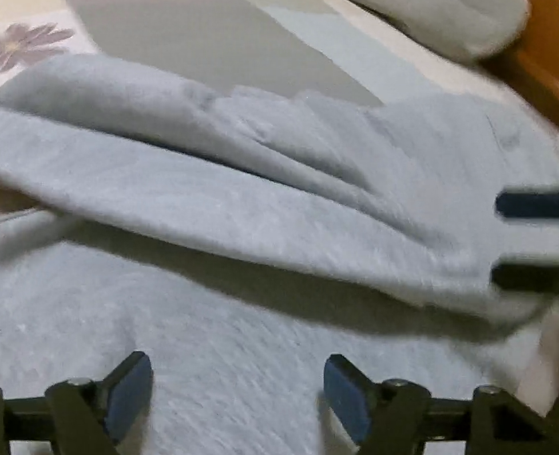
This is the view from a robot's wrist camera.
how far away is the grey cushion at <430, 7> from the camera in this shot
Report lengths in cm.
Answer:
That's 64 centimeters.
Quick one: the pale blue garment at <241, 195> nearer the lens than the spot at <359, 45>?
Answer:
Yes.
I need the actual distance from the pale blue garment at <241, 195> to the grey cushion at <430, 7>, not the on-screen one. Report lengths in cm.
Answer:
About 63 centimeters, straight-line.
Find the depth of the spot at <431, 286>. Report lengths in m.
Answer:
Roughly 0.21 meters.
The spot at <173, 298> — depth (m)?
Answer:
Roughly 0.19 meters from the viewpoint.
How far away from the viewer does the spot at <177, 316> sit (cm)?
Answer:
Estimated at 18 centimeters.
